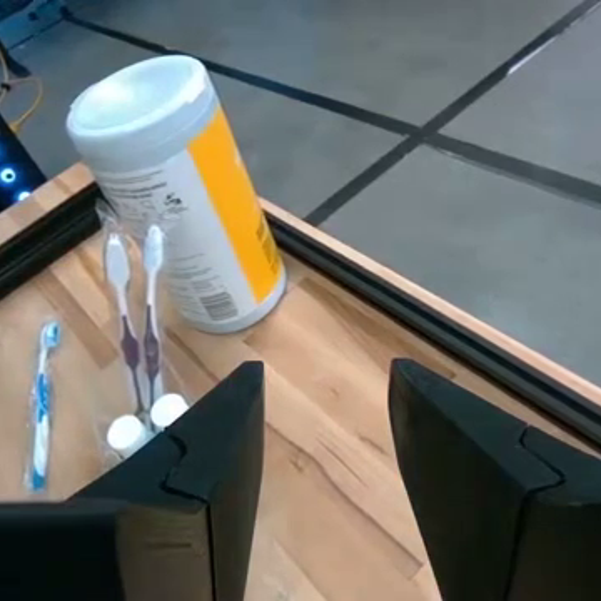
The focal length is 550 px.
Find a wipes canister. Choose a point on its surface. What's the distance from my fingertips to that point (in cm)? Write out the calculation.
Where the fingertips would meet: pixel (337, 389), depth: about 10.9 cm
Wipes canister: pixel (179, 184), depth: about 37.5 cm
Ahead = object depth - fingertip depth = 37.5 - 10.9 = 26.6 cm
Right of the fingertips: about -8.3 cm
Down from the fingertips: about -9.6 cm
Distance = sqrt(ahead^2 + right^2 + down^2) = sqrt(26.6^2 + (-8.3)^2 + (-9.6)^2) = 29.5 cm
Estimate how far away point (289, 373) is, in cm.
44.7
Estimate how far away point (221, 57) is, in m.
2.977
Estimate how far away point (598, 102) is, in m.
1.870
